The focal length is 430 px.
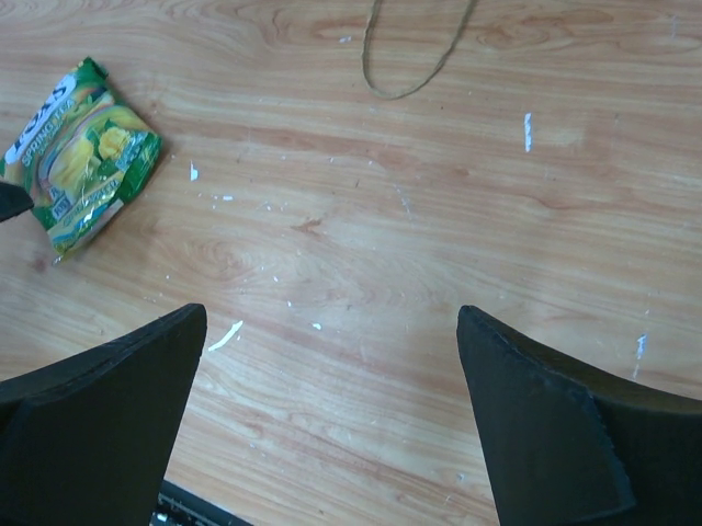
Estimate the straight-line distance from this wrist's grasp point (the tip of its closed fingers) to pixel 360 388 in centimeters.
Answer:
14.1

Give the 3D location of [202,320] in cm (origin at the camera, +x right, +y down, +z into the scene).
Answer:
(-5.1, 2.1, 14.9)

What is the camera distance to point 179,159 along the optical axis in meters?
0.355

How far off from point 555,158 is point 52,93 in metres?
0.424

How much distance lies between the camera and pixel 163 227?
1.138 ft

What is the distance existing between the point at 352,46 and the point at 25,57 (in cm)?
36.5

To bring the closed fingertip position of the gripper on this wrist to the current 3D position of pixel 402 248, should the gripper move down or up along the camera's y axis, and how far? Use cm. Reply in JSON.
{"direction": "up", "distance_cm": 2.8}

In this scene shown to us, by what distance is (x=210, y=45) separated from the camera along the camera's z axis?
0.368m

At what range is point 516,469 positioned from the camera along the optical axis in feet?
0.328

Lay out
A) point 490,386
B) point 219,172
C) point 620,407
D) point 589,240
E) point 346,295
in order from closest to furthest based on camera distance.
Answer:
point 620,407
point 490,386
point 589,240
point 346,295
point 219,172

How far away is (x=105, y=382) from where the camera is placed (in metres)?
0.088

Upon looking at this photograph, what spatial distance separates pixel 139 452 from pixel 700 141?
1.015 feet

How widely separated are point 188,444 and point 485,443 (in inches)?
9.94

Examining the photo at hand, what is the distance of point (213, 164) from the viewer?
343mm

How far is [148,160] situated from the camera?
34.6cm

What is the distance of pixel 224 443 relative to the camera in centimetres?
29.6

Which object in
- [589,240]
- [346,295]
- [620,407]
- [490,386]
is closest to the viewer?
[620,407]

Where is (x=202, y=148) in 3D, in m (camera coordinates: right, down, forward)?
(-0.120, -0.092, 0.350)

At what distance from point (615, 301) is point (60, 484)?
262 millimetres

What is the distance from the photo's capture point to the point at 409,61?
0.306 meters

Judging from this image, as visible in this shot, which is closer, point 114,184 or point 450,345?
point 450,345

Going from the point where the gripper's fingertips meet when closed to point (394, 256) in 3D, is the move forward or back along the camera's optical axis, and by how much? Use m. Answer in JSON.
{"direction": "forward", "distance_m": 0.135}

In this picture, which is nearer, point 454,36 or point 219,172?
point 454,36

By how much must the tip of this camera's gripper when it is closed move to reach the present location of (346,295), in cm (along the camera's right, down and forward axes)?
(0.5, 0.4, 14.0)

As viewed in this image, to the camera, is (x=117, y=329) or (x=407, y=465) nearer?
(x=407, y=465)

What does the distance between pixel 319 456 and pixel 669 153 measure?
280 mm

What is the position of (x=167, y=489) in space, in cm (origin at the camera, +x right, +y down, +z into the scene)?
(-13.0, 16.5, 30.5)
